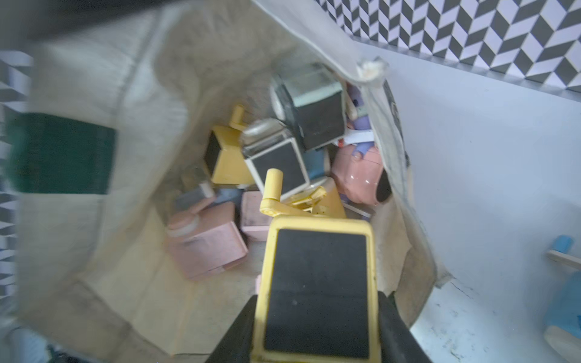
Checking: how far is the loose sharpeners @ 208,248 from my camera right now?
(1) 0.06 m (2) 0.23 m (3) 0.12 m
(2)
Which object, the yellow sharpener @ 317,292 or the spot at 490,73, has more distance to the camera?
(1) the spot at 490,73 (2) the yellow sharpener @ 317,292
(1)
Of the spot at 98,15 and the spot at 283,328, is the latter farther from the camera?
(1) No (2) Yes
(1)
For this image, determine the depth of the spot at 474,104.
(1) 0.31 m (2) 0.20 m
(1)
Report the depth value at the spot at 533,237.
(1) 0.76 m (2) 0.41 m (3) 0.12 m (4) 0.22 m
(4)
